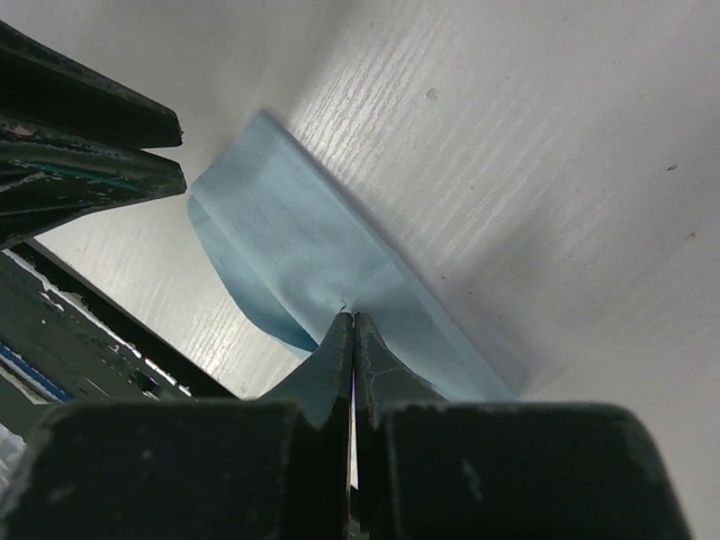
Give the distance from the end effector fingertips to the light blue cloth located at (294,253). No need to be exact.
roughly 0.03m
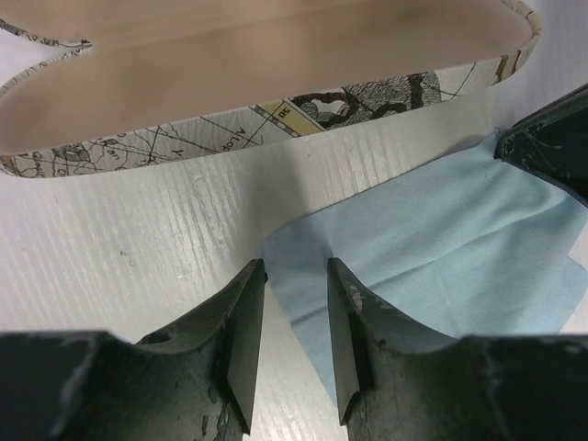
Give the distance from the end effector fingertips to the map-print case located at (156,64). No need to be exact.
roughly 0.09m
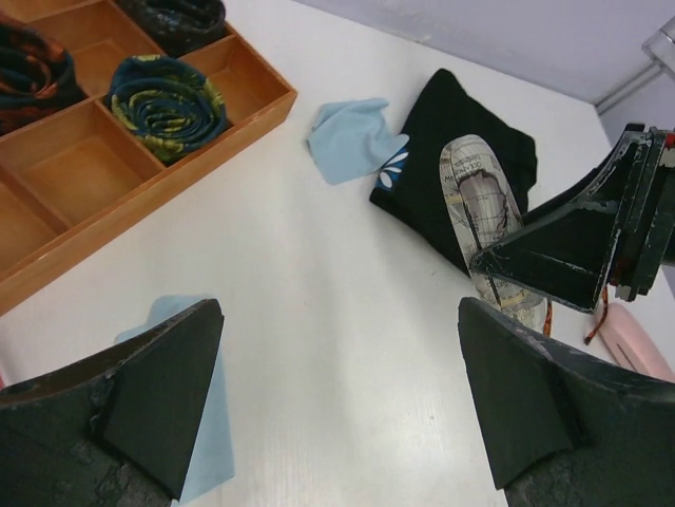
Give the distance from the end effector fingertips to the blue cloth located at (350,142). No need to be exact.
roughly 0.38m
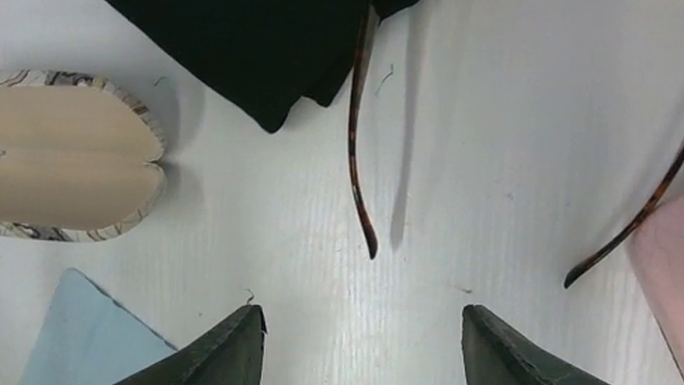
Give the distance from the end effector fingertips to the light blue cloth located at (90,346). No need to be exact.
roughly 0.28m
